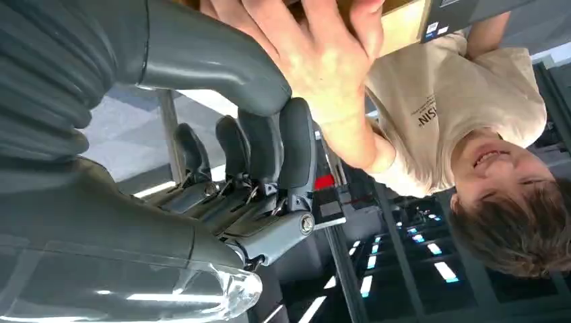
From where the camera is, is the spot at (x=319, y=199) the more distant one compared to the spot at (x=334, y=162)? no
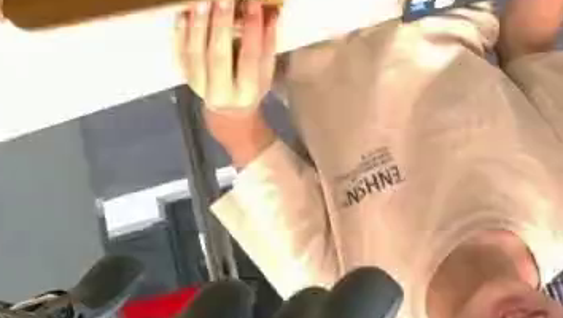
From where the camera is, is the spot at (x=96, y=5) the more distant one compared to the spot at (x=186, y=252)? no
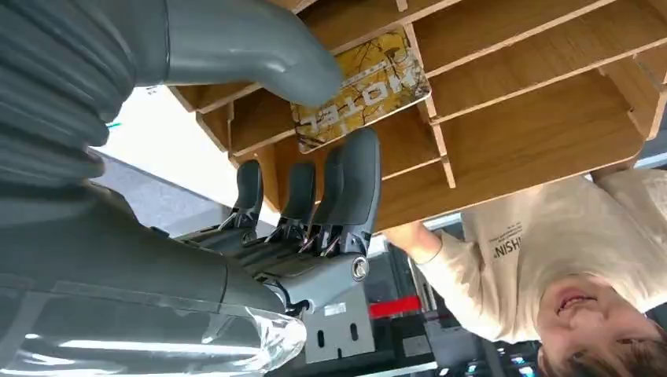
From where the camera is, is the spot at (x=360, y=356) the more distant one compared to the spot at (x=194, y=226)? no
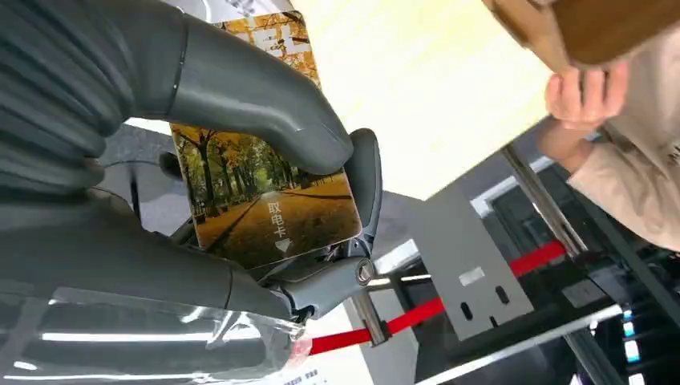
From where the camera is, is the spot at (x=557, y=47) the more distant one compared to the spot at (x=475, y=224)? no
